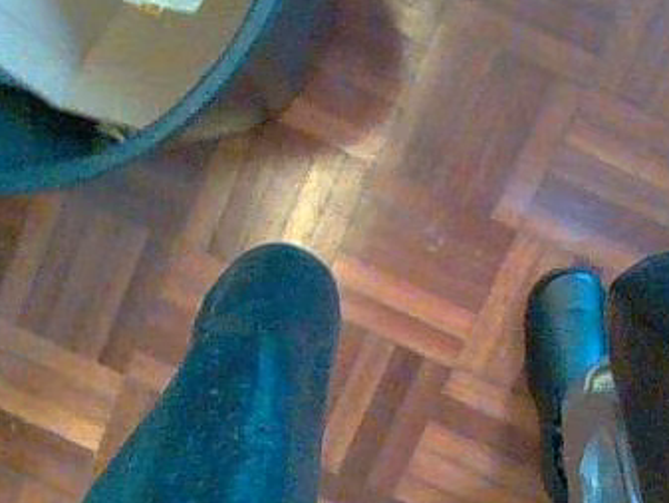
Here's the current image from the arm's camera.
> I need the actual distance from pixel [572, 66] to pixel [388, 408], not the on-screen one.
313 mm
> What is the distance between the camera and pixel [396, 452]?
665 mm
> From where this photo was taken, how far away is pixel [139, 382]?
681 mm
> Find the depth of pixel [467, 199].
639 mm
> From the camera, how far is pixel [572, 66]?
618 mm
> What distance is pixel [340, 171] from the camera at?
650 mm
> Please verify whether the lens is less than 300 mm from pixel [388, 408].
no
